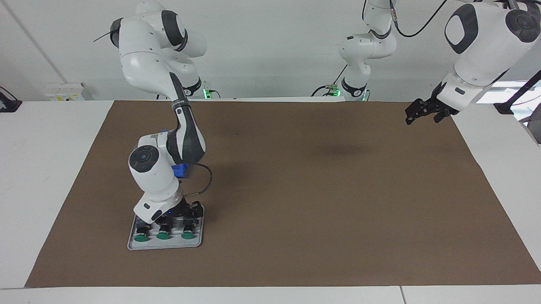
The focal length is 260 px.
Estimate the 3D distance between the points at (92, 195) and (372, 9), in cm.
125.4
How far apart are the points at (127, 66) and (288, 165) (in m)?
0.632
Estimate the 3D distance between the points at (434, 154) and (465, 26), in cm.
65.3
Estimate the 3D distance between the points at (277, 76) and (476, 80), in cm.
144.9
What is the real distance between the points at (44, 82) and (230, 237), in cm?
191.7
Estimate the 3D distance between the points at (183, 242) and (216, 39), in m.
1.283
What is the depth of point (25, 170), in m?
0.992
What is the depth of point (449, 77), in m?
0.601
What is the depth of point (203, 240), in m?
0.856
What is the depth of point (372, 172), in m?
1.017
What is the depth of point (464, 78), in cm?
58.2
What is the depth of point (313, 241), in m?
0.862
